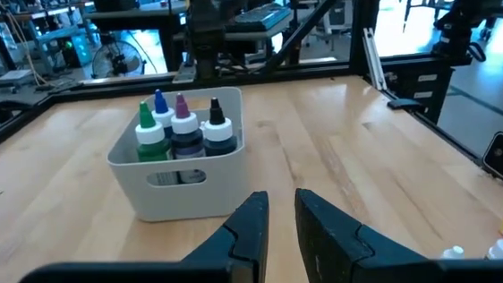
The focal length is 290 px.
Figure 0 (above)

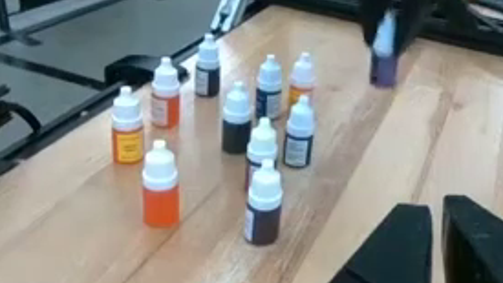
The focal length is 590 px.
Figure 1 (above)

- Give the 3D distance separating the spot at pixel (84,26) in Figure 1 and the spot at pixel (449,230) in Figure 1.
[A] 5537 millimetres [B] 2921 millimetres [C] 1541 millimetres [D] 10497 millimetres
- B
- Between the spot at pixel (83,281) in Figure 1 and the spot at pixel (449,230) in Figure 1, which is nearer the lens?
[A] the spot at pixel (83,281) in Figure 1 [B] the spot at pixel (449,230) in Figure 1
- B
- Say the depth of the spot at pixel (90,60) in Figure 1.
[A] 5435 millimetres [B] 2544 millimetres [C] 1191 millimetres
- B
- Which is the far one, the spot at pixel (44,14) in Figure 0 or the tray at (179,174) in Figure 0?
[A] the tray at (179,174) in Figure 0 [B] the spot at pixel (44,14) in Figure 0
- B
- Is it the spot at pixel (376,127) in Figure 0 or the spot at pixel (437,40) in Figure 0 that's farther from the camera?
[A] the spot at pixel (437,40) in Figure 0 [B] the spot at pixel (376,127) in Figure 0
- A
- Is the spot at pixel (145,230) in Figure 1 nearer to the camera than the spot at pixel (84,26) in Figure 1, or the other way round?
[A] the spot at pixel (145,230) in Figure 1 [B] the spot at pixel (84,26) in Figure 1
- A
